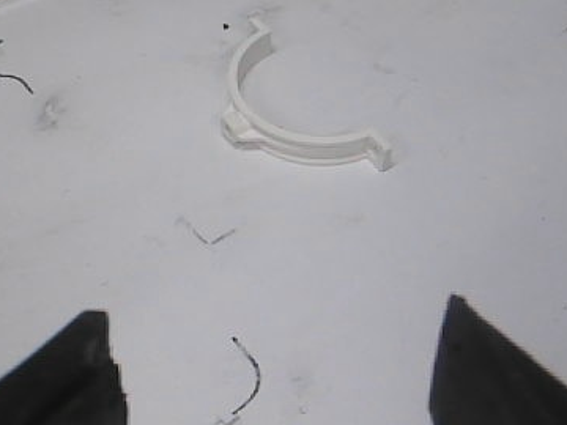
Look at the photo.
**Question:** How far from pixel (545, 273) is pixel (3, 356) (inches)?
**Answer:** Roughly 11.6 inches.

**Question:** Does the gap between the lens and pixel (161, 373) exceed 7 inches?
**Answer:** Yes.

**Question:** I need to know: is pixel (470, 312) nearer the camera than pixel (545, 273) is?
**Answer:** Yes.

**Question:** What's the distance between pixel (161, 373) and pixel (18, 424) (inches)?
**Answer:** They're about 12.5 inches apart.

